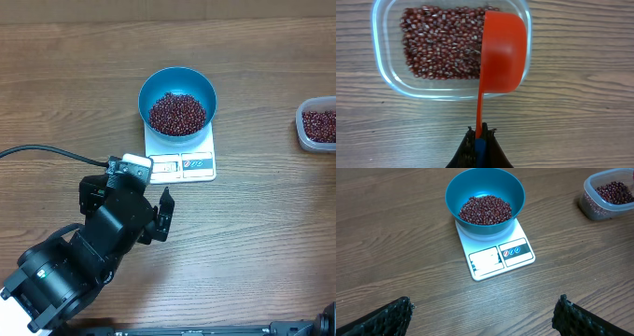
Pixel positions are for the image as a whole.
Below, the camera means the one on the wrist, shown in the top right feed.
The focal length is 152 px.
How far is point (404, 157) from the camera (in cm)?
24.9
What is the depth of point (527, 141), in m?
0.272
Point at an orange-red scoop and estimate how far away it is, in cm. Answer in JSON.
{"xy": [504, 51], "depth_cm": 9.1}
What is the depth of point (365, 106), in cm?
22.5
